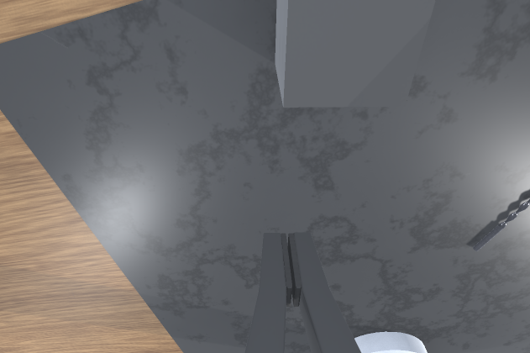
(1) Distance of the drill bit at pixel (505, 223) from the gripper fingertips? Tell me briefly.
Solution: About 18.7 centimeters straight-line.
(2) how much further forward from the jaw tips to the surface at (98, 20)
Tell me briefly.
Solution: Looks like 8.3 centimeters.
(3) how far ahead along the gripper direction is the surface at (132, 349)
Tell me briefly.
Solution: 8.3 centimeters.
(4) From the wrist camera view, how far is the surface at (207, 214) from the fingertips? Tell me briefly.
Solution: About 11.1 centimeters.
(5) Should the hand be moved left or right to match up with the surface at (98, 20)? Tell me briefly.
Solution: Going by the photo, left.
